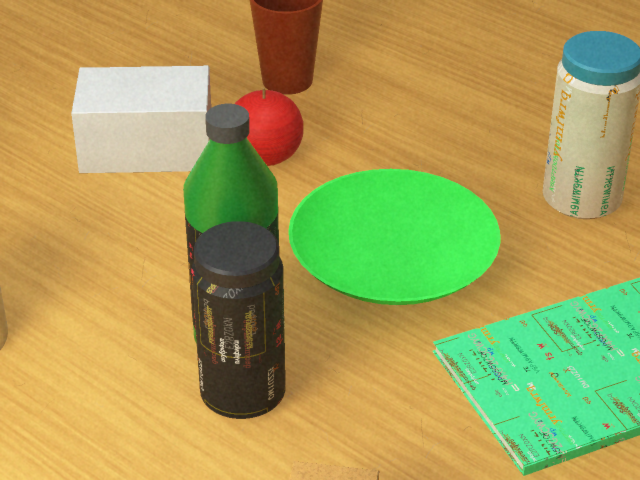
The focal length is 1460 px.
Q1. What's the distance to the jar at (x=592, y=124) from the camera position?
A) 709 mm
B) 432 mm
C) 1915 mm
D) 1165 mm
A1. D) 1165 mm

Q2. depth from camera for the spot at (x=605, y=130)
A) 1168 mm
B) 658 mm
A2. A) 1168 mm

Q3. For the log: distance between the spot at (x=42, y=343) and the jar at (x=592, y=124)?
A) 2153 mm
B) 217 mm
C) 466 mm
D) 1001 mm
A3. C) 466 mm

Q4. Let me check the distance from the bowl at (x=394, y=236) to the box at (x=140, y=118).
A) 517 mm
B) 2370 mm
C) 1106 mm
D) 241 mm
A4. D) 241 mm

Q5. At what distance from the camera does the bowl at (x=394, y=236) appear?
A) 253 mm
B) 1208 mm
C) 553 mm
A5. B) 1208 mm

Q6. Find the distance between the box at (x=140, y=118) and the camera.
A) 833 mm
B) 1247 mm
C) 1866 mm
A6. B) 1247 mm

Q7. I'd like to know which is nearer the camera: the spot at (x=108, y=121) or the spot at (x=253, y=412).
A) the spot at (x=108, y=121)
B) the spot at (x=253, y=412)
A7. B) the spot at (x=253, y=412)

